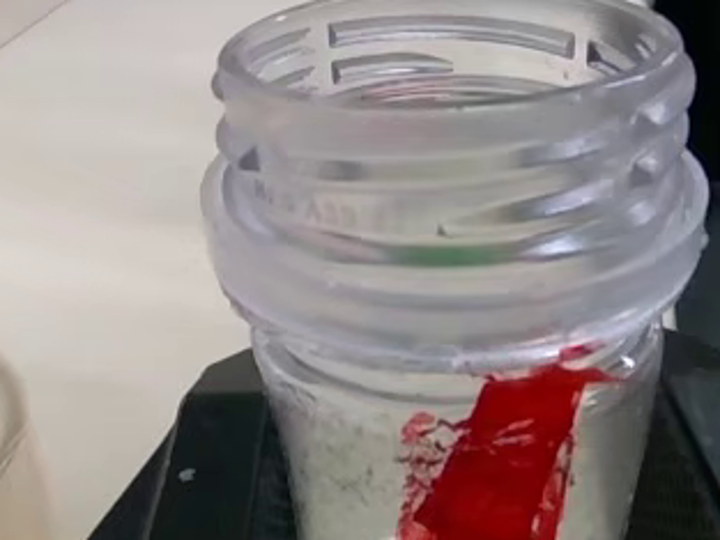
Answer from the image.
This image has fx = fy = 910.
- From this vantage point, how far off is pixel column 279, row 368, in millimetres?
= 69
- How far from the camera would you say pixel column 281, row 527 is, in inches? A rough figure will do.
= 3
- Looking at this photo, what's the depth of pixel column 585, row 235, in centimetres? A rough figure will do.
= 6
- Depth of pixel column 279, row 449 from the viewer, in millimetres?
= 73
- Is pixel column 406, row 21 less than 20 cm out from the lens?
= Yes.
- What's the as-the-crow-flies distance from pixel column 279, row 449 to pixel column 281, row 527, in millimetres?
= 6
